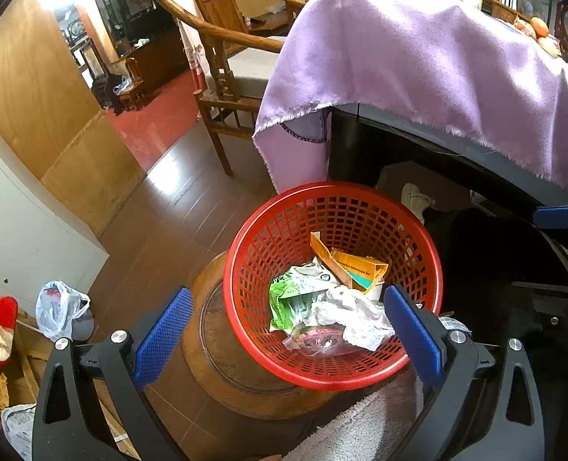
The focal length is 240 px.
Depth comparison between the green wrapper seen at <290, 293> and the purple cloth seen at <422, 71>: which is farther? It's the green wrapper.
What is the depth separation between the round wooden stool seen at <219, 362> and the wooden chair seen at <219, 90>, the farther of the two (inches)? 11.7 inches more distance.
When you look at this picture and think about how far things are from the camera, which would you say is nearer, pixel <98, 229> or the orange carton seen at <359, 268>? The orange carton seen at <359, 268>, I think.
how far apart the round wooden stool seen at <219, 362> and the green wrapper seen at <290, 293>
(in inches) Around 8.0 inches, point to point.
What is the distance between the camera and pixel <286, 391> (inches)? Pixel <286, 391> sits about 11.9 inches away.
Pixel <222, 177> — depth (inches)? I'd estimate 42.5 inches.
